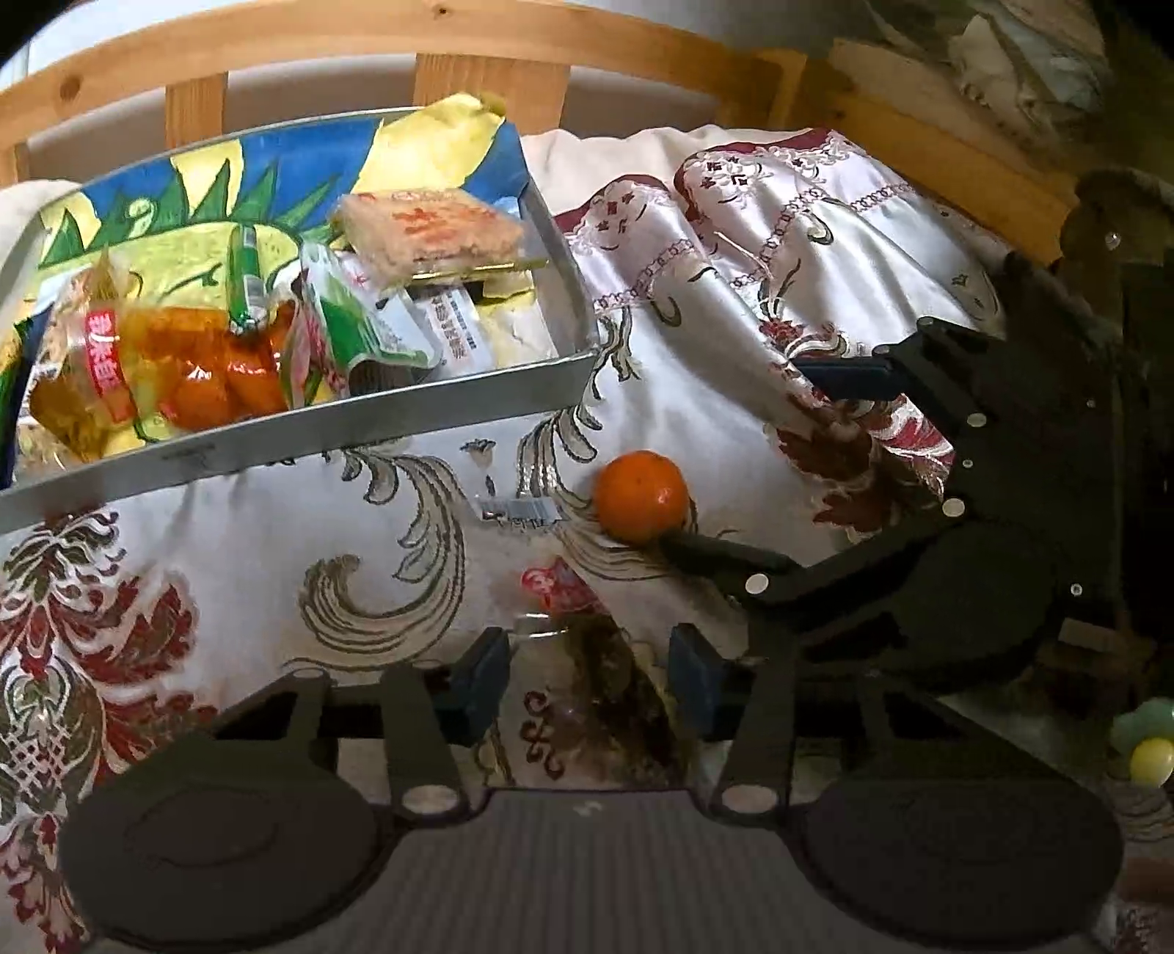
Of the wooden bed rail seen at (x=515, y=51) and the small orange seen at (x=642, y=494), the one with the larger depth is the wooden bed rail.
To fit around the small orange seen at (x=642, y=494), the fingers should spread 0.033 meters.
